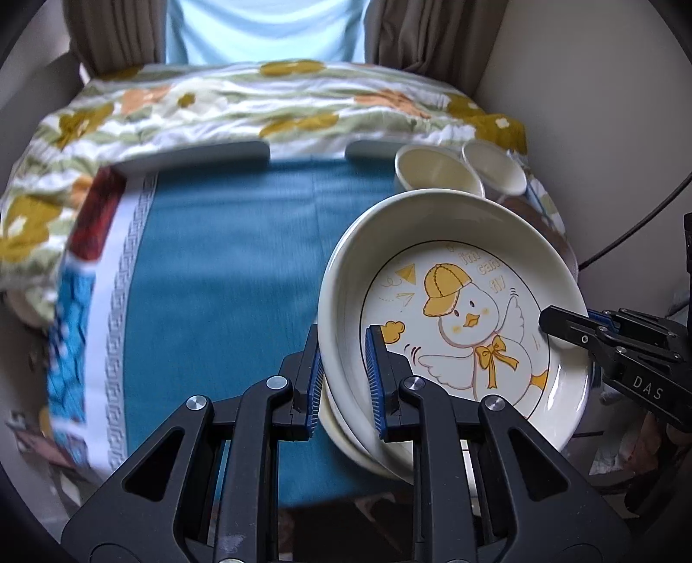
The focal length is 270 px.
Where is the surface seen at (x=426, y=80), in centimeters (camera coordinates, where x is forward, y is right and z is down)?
(103.1, 38.7, -90.0)

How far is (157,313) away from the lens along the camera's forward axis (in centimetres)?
21.6

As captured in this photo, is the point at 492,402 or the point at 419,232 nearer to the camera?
the point at 492,402

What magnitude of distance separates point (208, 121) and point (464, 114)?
946mm

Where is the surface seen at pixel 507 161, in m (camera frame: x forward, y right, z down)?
(0.349, 0.258, -0.167)

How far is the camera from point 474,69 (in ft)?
3.318

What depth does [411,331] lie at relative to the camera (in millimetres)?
136

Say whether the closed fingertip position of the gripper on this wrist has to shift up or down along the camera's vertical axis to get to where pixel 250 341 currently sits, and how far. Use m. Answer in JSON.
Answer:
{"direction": "down", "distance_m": 0.034}

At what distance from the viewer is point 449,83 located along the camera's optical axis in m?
1.137

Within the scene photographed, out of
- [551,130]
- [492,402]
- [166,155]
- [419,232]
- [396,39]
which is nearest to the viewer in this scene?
[492,402]

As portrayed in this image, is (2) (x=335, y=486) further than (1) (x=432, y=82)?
No

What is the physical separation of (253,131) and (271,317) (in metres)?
0.617

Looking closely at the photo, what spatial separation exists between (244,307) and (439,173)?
28.1cm

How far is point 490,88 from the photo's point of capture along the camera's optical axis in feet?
3.356

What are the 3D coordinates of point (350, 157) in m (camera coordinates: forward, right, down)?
(0.353, 0.004, -0.150)

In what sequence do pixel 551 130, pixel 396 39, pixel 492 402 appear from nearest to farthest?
pixel 492 402, pixel 551 130, pixel 396 39

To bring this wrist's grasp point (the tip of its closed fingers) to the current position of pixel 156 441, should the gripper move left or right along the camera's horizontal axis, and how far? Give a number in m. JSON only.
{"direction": "left", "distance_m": 0.051}

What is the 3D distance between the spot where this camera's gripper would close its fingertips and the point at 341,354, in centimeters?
2.2

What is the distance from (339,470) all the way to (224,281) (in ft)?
0.684

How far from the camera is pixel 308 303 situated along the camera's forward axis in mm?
251

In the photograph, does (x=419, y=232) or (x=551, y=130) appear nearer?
(x=419, y=232)

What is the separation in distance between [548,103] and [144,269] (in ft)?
4.411

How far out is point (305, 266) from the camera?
27.0cm

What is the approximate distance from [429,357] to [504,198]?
25.5 centimetres

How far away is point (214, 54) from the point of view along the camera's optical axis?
0.932 m

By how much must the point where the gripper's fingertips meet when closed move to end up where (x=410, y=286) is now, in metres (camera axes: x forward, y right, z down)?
(0.019, 0.037, -0.022)

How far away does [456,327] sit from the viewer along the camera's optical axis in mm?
141
